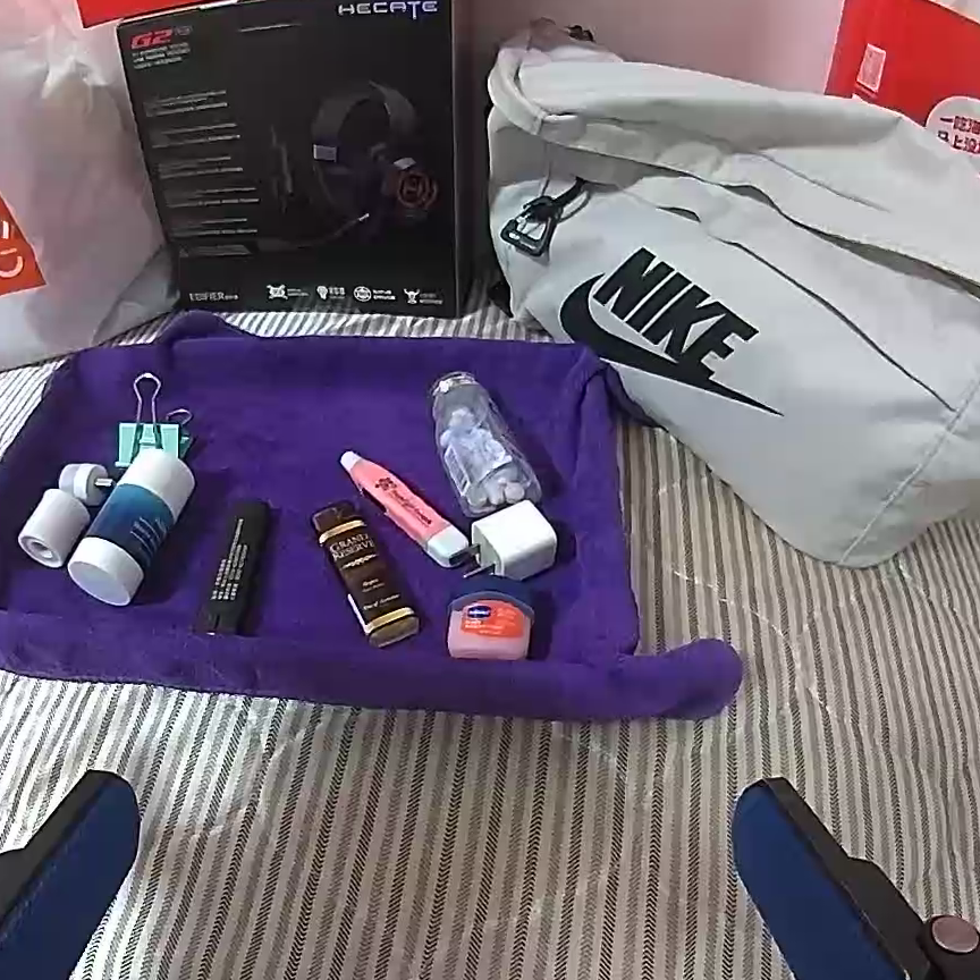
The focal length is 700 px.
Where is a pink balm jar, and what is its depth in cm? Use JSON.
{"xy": [489, 623], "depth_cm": 27.9}
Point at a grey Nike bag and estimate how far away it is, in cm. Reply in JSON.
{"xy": [810, 290], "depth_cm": 25.8}
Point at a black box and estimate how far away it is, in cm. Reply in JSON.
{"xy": [306, 142], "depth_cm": 35.9}
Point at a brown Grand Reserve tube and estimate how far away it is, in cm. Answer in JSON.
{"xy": [388, 618], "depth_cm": 29.4}
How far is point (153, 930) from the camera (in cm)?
22.6
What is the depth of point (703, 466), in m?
0.364
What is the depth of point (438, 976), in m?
0.218
